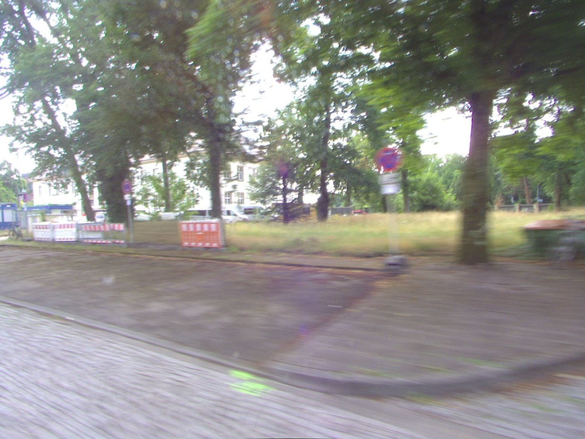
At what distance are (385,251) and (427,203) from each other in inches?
1743

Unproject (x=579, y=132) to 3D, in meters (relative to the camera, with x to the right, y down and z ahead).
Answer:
(9.91, -2.90, 12.55)

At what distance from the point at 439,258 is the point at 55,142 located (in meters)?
20.3

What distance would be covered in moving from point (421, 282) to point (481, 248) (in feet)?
7.13

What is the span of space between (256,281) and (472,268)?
15.6 ft

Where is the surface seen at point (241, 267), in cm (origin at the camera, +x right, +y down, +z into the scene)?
(-146, 131, 1013)

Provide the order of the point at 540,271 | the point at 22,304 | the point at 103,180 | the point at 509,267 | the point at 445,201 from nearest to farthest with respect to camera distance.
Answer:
the point at 22,304
the point at 540,271
the point at 509,267
the point at 103,180
the point at 445,201

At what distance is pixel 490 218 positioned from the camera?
822 cm

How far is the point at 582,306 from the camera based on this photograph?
5.13 meters

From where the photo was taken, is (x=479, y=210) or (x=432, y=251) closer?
(x=479, y=210)

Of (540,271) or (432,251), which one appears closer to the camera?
(540,271)

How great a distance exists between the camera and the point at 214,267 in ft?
33.7

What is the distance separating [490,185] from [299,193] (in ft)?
92.2

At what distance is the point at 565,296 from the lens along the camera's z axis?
5648 millimetres

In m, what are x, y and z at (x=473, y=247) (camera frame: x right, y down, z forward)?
(4.07, 0.60, 8.11)

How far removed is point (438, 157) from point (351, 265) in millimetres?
6749

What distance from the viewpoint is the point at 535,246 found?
30.1 ft

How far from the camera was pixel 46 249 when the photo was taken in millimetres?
17011

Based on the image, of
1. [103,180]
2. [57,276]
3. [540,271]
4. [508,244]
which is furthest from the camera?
[103,180]

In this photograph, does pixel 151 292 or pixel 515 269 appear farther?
pixel 515 269

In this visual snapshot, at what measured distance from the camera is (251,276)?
28.5ft

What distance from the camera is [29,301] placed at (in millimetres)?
6941

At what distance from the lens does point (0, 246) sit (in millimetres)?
20142
